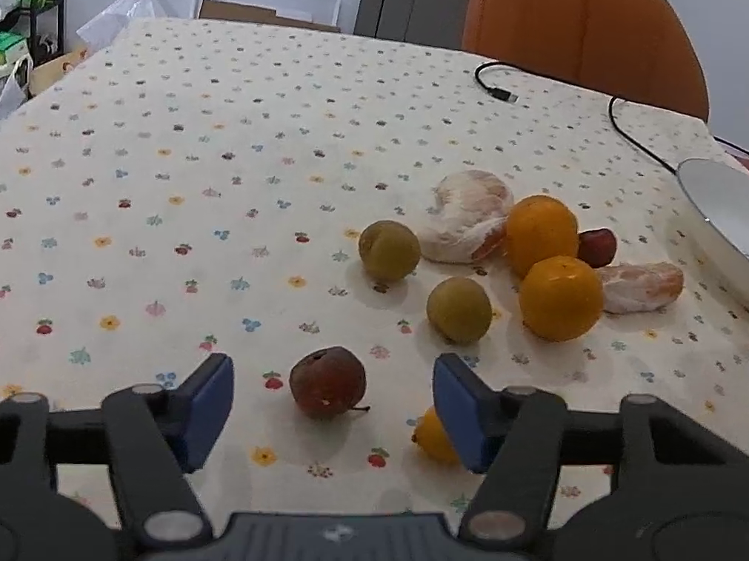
(1) the dark red fruit, width
Solution: Approximately 2.5 cm.
